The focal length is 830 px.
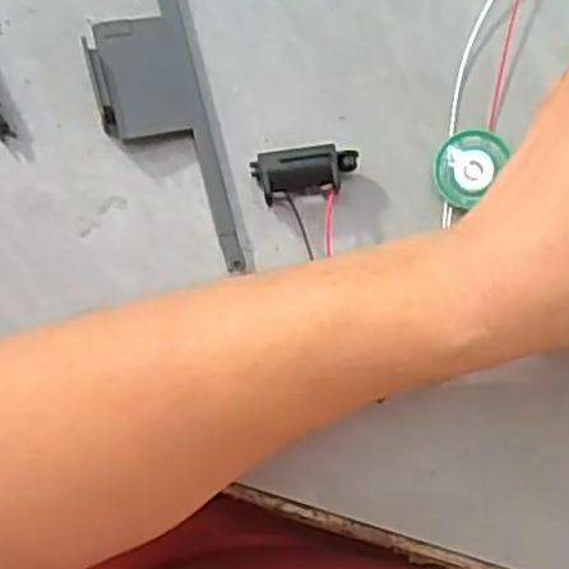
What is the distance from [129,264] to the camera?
29.9 cm

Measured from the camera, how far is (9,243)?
0.301 metres

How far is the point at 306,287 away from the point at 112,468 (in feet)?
0.238

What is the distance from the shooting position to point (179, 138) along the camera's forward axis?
305 millimetres

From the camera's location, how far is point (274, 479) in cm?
29.3

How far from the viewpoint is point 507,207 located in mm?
223

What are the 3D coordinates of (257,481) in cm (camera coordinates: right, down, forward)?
(-0.9, 7.0, 29.3)

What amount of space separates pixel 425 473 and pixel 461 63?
0.495 ft

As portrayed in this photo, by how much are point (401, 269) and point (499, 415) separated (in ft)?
0.308

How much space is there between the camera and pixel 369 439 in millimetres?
292

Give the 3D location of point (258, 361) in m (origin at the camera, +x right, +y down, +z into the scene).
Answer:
(-0.007, 0.021, 0.228)

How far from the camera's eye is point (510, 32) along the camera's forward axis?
0.305 meters

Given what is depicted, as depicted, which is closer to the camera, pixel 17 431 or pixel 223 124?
pixel 17 431

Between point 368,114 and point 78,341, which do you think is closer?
point 78,341

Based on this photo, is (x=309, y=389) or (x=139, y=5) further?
(x=139, y=5)

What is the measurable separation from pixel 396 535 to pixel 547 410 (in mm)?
72

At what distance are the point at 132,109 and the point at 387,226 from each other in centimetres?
9.5

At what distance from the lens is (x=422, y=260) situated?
0.229 metres

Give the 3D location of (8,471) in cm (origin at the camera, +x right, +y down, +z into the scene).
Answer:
(-7.1, 4.9, 22.5)

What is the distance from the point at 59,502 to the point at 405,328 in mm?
104

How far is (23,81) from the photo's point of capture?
1.011ft
